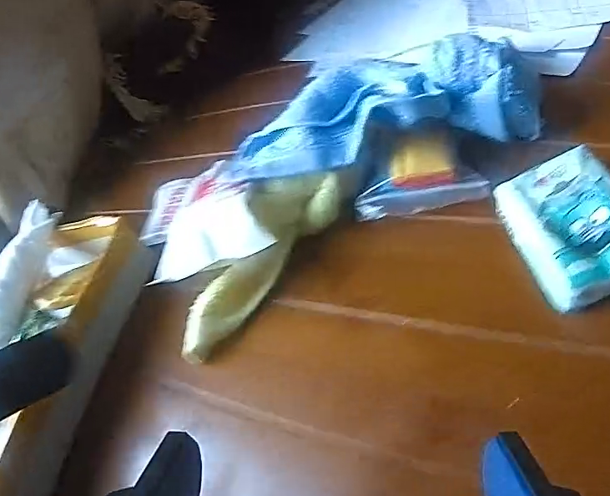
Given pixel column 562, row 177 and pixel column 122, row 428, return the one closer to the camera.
Pixel column 562, row 177

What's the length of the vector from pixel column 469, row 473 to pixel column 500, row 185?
5.4 in

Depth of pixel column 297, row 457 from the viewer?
8.5 in

